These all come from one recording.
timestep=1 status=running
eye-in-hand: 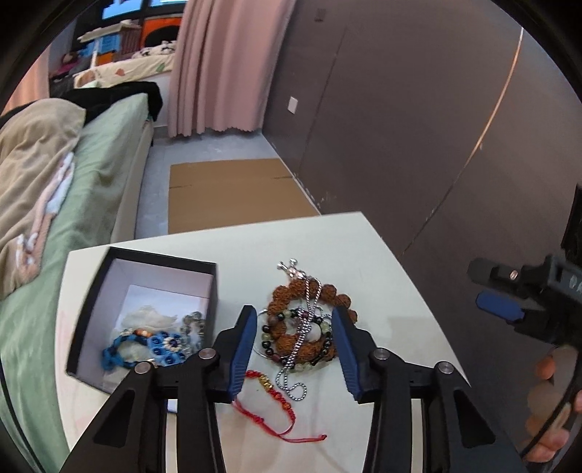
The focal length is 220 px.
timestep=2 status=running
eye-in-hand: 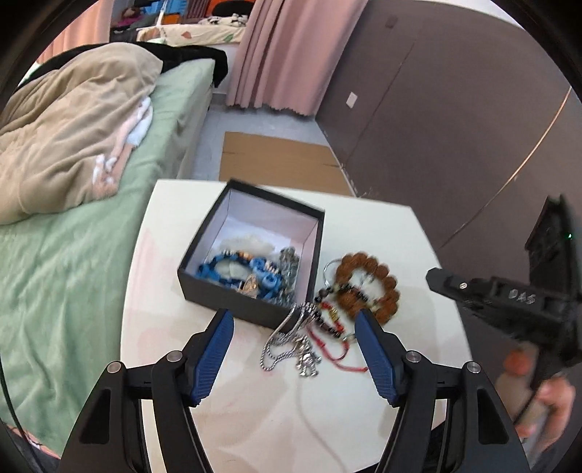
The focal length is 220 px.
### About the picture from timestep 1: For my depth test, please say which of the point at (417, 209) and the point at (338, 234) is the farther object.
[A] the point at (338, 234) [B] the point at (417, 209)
B

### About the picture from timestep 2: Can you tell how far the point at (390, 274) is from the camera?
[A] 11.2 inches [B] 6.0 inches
A

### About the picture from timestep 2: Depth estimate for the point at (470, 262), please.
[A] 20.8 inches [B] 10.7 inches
A

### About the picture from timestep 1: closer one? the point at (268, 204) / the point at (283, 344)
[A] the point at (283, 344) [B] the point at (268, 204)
A

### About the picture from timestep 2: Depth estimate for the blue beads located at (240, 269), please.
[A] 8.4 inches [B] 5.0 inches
A

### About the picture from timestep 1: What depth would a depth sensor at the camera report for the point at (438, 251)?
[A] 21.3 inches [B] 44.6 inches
A

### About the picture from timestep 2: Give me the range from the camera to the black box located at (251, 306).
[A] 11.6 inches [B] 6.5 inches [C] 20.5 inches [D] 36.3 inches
B

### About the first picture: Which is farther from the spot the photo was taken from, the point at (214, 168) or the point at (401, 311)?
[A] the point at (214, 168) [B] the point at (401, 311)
A

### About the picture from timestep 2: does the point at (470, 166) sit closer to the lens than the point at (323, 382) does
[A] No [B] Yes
A

